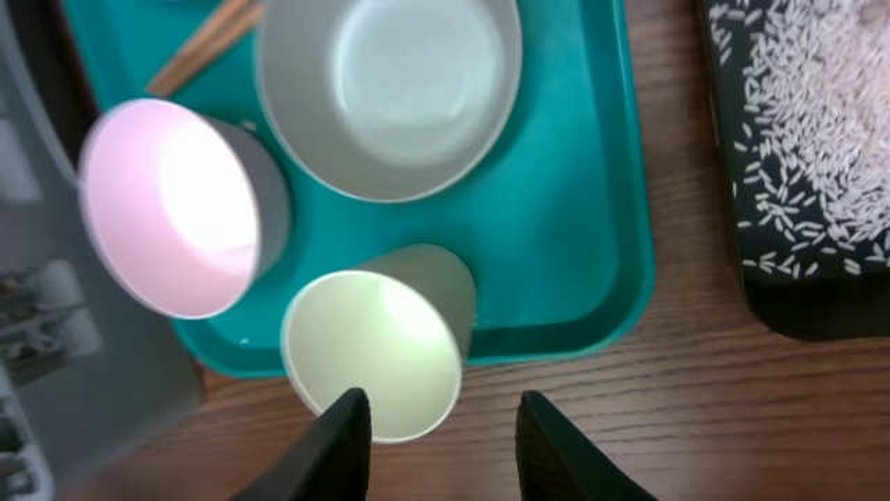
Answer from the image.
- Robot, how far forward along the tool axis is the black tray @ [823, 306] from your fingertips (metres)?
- 0.097 m
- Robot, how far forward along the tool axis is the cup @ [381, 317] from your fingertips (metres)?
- 0.121 m
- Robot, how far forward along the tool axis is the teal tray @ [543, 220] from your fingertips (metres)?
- 0.146 m
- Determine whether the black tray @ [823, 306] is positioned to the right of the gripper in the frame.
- yes
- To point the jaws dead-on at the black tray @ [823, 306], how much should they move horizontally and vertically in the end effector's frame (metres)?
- right by 0.168 m and down by 0.034 m
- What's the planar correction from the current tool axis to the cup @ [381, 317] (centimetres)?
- left by 3.1 cm and down by 5.5 cm
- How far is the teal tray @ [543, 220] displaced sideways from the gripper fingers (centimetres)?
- right by 5.2 cm
